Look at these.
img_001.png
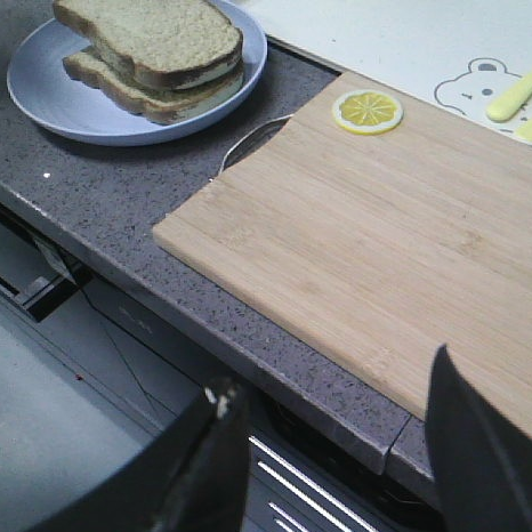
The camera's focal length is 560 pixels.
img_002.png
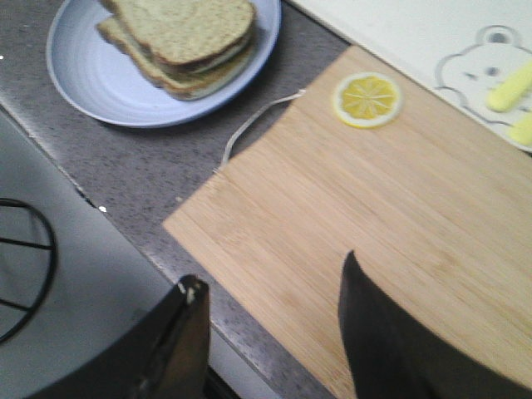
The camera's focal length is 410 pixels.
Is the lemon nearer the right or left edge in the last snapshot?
Right.
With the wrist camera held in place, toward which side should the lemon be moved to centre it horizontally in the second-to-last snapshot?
Left.
